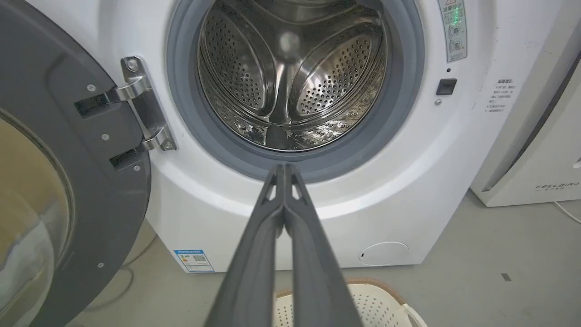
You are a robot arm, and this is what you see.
[INFO] pixel (327, 215) z distance from camera: 44cm.
[INFO] depth at pixel (55, 121): 22cm.
[INFO] camera-to-pixel (237, 187) distance: 42cm.
[INFO] lens-to-pixel (171, 310) distance: 54cm.
[INFO] viewer distance to pixel (107, 31): 25cm.
[INFO] measured depth of pixel (91, 202): 28cm.
[INFO] distance pixel (107, 31) to pixel (91, 202): 21cm.
[INFO] d(pixel (171, 310), pixel (237, 187)): 39cm.
